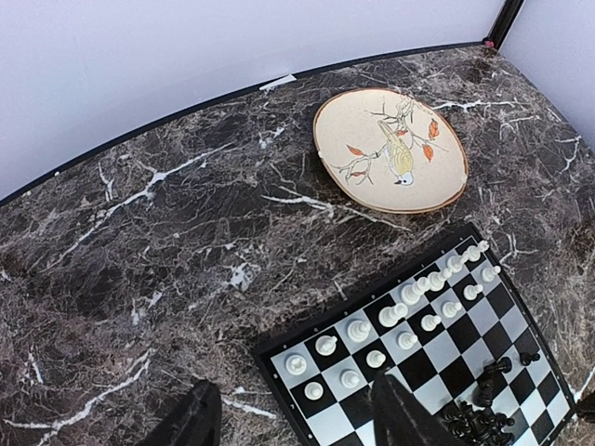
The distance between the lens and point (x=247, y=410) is 0.26 m.
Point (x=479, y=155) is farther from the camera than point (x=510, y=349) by 0.13 m.
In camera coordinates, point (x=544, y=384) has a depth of 0.24 m.
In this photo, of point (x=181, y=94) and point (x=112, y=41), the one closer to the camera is point (x=112, y=41).
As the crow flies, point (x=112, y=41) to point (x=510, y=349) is 0.57 m.
